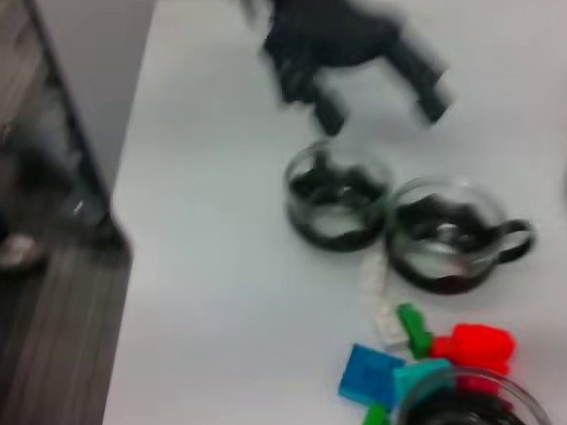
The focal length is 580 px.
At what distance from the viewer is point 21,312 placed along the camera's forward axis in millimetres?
1378

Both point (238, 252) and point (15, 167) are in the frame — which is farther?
point (15, 167)

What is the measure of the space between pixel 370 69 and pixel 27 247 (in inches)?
44.76

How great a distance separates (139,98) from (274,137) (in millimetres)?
153

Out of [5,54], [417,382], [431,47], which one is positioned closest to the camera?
[417,382]

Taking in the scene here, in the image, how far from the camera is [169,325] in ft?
1.274

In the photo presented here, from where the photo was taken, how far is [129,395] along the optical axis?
1.161 ft

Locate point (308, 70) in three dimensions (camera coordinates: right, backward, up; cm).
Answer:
(1.8, -41.2, 10.0)

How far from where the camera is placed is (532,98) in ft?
1.835

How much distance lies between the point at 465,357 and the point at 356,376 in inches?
2.60

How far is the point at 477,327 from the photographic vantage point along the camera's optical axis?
0.362 metres

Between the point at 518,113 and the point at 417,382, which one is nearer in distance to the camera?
the point at 417,382

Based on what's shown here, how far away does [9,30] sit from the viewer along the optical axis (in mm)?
2280

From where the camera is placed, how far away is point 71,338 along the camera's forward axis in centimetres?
132.6

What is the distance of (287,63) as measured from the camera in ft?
1.367

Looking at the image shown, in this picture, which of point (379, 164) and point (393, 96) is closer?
point (379, 164)

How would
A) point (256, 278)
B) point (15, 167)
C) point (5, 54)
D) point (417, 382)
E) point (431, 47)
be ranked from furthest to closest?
point (5, 54), point (15, 167), point (431, 47), point (256, 278), point (417, 382)

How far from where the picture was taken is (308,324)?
1.263 ft

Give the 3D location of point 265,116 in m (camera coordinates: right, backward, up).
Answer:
(-0.017, -0.555, 0.091)

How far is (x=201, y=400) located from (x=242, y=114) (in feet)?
0.962

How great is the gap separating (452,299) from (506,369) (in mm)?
60

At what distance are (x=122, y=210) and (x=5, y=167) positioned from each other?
1.453m

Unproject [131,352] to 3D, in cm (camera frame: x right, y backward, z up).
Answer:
(-9.6, -37.5, -8.9)
